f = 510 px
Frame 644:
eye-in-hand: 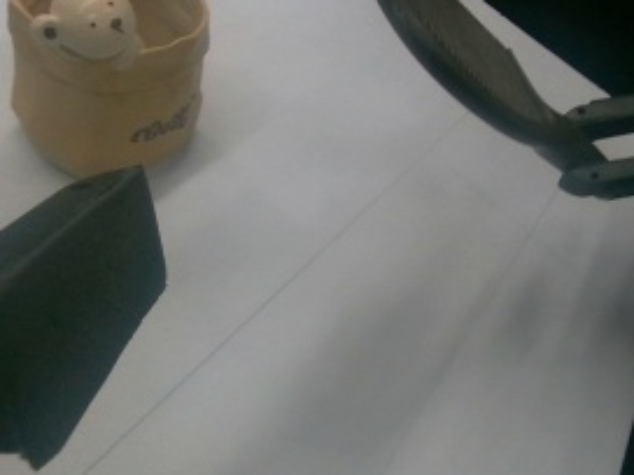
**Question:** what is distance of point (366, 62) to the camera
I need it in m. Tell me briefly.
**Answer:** Measured from the camera, point (366, 62) is 0.385 m away.

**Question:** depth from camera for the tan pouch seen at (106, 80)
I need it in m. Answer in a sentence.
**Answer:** The distance between the lens and the tan pouch seen at (106, 80) is 0.214 m.

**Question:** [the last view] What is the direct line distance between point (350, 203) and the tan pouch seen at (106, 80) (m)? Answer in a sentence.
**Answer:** A straight line from point (350, 203) to the tan pouch seen at (106, 80) would be 0.145 m long.

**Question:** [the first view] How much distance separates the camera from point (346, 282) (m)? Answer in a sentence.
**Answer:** Relative to the camera, point (346, 282) sits at a depth of 0.274 m.

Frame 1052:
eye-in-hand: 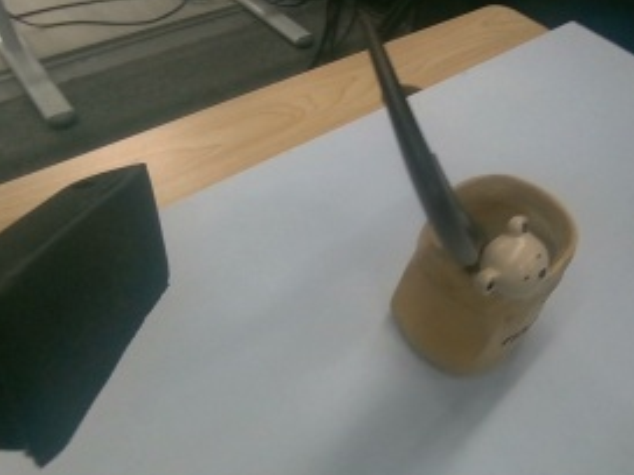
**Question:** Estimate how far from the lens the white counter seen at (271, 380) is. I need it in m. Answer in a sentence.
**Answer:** Seen from the camera, the white counter seen at (271, 380) lies at a depth of 0.264 m.

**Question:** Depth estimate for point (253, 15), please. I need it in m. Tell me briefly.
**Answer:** From the lens, point (253, 15) is about 1.743 m away.

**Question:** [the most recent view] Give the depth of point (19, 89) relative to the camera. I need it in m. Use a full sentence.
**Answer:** The distance from the camera to point (19, 89) comes out to 1.442 m.

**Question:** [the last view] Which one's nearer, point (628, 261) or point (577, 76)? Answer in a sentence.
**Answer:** Of the two, point (628, 261) and point (577, 76), the one nearest the camera is point (628, 261).

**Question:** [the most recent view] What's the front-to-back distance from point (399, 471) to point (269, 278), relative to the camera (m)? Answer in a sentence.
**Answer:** Along the viewing axis, point (269, 278) lies beyond point (399, 471) by 0.069 m.

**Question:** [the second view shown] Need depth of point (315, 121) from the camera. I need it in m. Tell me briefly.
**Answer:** Point (315, 121) has a depth from the camera of 0.430 m.

